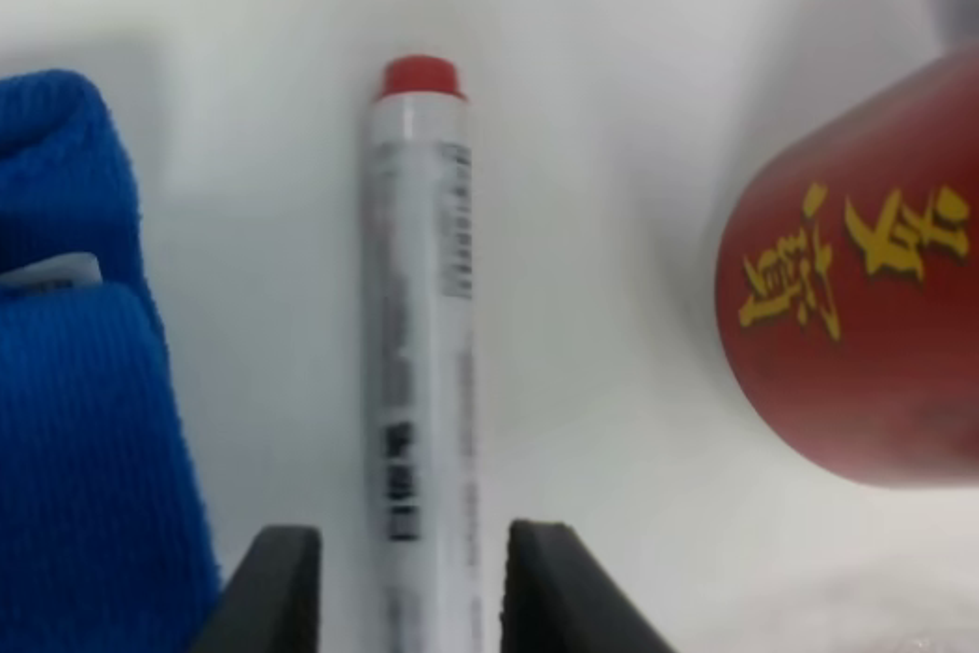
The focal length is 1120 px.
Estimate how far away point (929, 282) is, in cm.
14.0
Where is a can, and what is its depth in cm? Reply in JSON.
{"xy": [868, 329], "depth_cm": 15.4}
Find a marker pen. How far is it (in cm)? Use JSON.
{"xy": [420, 329], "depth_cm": 17.8}
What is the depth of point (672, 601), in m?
0.188
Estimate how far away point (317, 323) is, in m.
0.182
